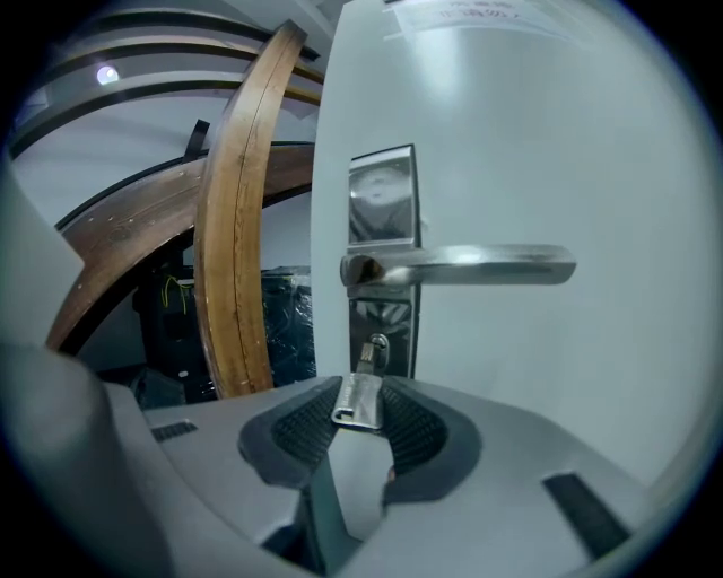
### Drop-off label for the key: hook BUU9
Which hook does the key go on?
Hook BUU9

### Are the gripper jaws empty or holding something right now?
They're closed around a small metal piece.

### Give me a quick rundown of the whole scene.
A gripper is holding a key at the lock of a pale door with a metal lever handle. To the left there are curved-looking wooden beams, with dark items and some shiny plastic wrap behind them. A small round light shows near the top left.

### please estimate depth for the spot at pixel column 376, row 174
[centimetres] Leave out the unit.
14.5

### How much is the distance from the small silver key located at column 359, row 400 to the spot at pixel column 390, row 344, in centimetres? Leave out the unit.
6.6

### The spot at pixel column 285, row 172 vs the small silver key located at column 359, row 400: is the first one nearer the camera? (Y/N)
N

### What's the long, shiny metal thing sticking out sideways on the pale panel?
It's a lever-style door handle.

### what is distance of the spot at pixel column 297, row 206 to the camera
[centimetres] Leave out the unit.
207.5

